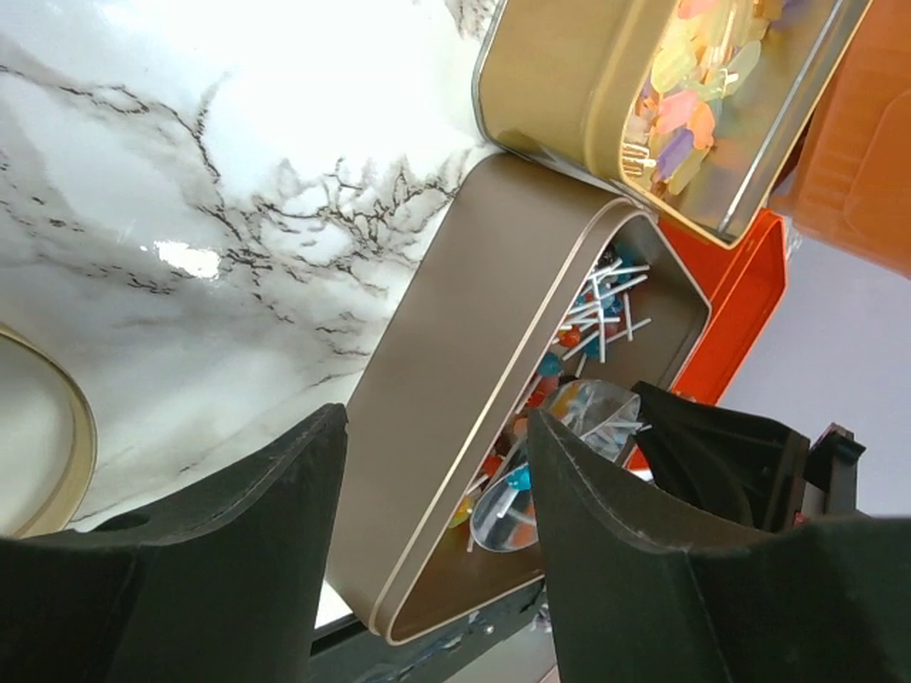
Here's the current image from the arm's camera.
- the orange tray at [760, 269] from gripper fingertips: 0.411 meters
